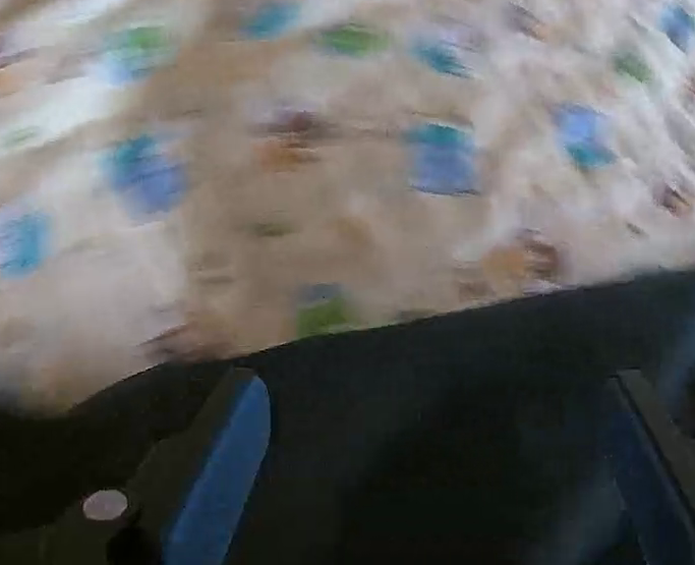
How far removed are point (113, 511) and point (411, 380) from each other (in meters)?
0.13

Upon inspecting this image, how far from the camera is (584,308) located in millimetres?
221

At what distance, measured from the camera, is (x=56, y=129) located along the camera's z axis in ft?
0.69

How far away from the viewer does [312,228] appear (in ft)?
0.75

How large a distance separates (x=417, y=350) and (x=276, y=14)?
15.0 centimetres

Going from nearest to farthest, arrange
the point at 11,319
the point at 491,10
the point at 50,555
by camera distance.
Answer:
the point at 50,555
the point at 11,319
the point at 491,10

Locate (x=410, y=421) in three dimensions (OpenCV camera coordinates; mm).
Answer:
(19, 44, 194)

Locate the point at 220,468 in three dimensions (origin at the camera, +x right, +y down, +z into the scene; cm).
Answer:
(-2.0, 2.9, 9.5)

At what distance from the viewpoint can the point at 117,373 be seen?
199 millimetres

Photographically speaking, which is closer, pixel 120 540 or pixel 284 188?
pixel 120 540

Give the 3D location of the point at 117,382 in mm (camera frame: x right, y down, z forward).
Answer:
(-76, 34, 197)

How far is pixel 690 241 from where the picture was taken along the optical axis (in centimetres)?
26.6

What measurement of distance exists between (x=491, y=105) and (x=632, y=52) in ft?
0.36

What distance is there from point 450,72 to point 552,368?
133 millimetres

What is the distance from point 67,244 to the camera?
0.20 m

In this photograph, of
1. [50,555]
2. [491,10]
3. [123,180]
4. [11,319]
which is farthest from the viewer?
[491,10]

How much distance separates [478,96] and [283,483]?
0.18 meters

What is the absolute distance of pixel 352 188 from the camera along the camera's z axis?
235 millimetres

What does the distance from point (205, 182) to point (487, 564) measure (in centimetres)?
16.5

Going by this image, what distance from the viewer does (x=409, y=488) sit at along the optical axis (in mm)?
186

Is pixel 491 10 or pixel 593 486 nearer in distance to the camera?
pixel 593 486

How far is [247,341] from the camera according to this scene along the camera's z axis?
0.722 feet

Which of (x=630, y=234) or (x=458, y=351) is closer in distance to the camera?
(x=458, y=351)
